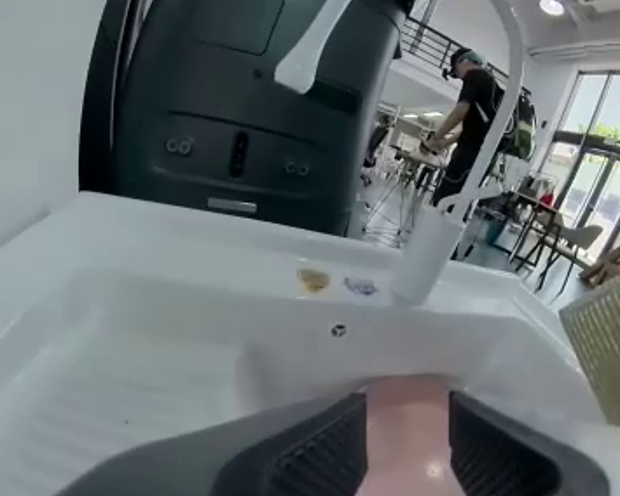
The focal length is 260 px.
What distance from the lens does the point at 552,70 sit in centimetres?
365.0

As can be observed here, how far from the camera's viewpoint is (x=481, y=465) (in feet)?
0.184

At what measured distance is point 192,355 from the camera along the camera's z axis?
25.4 cm

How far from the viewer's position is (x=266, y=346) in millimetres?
289

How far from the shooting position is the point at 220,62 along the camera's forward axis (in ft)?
1.511

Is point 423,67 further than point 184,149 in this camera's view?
Yes

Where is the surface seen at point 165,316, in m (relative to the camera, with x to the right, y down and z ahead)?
(-0.150, 0.066, 0.269)

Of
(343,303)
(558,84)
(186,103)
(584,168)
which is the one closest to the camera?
(343,303)

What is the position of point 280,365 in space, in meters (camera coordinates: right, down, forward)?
(-0.039, 0.133, 0.297)

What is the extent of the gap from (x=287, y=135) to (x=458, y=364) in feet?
1.720

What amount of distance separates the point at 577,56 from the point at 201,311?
737.2 centimetres

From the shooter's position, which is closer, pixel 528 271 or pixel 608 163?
pixel 528 271

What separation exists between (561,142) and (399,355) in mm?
6597

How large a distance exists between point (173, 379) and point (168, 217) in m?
0.187

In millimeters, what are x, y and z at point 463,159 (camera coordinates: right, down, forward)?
(920, -583, 1418)

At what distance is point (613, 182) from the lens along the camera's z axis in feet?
8.259

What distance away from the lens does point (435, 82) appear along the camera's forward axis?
474.5 centimetres

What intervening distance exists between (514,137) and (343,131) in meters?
1.335

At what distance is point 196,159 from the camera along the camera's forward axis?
0.532 m

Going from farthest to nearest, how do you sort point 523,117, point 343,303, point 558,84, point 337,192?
1. point 558,84
2. point 523,117
3. point 337,192
4. point 343,303

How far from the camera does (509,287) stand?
368 millimetres

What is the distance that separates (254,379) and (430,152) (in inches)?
69.58

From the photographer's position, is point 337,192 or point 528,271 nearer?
point 337,192
